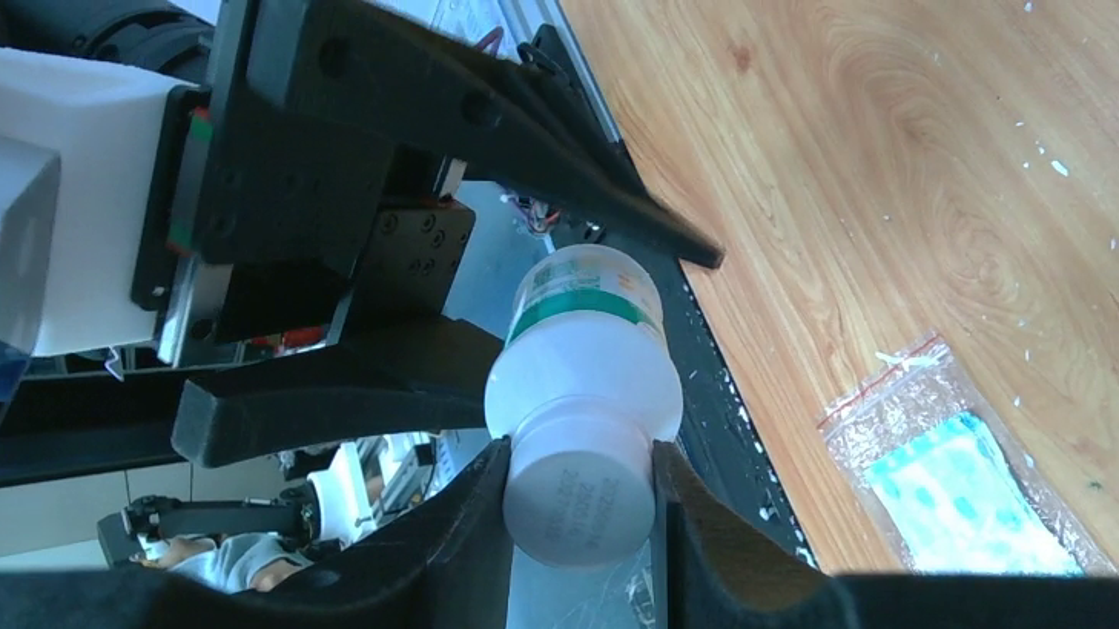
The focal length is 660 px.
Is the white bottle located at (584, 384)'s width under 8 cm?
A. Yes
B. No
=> A
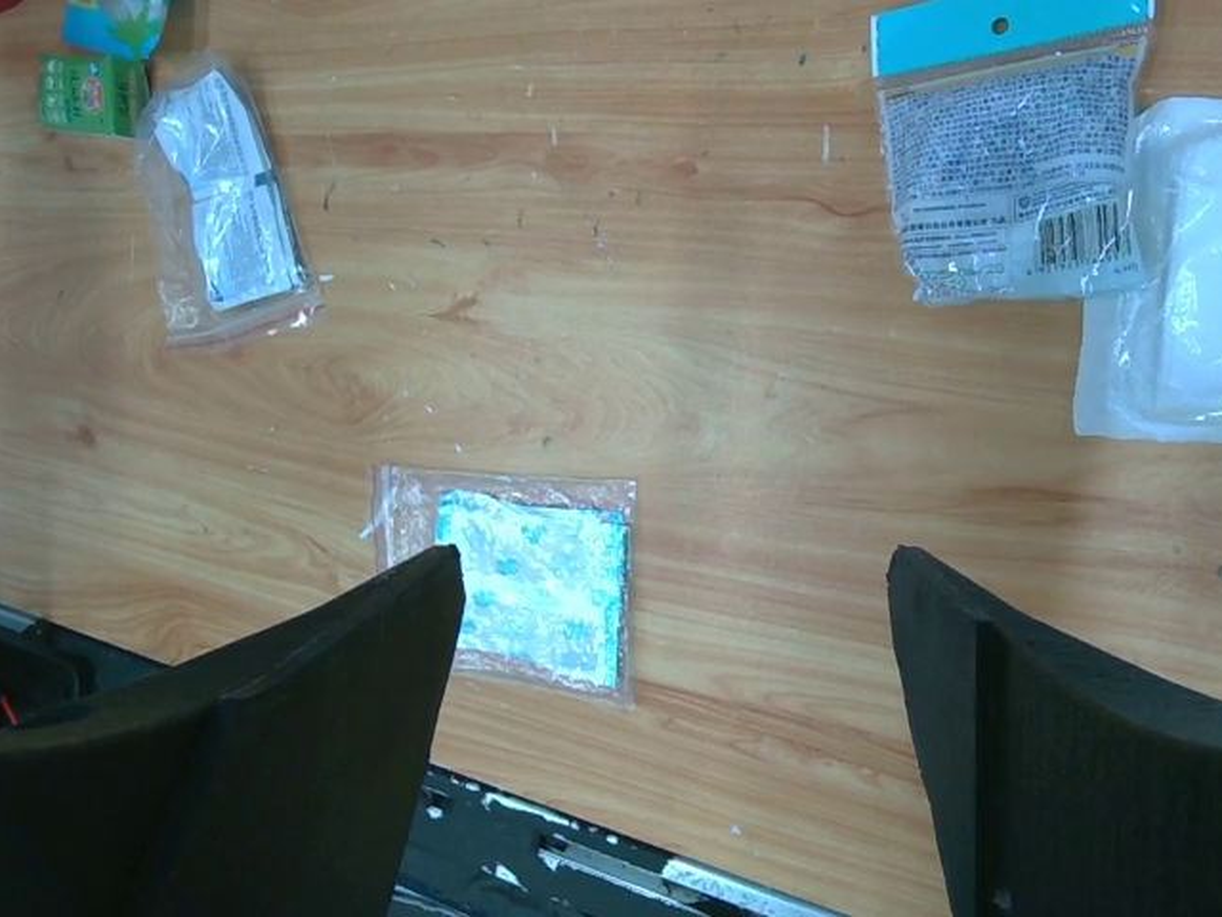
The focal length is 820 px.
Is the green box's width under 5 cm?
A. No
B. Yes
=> B
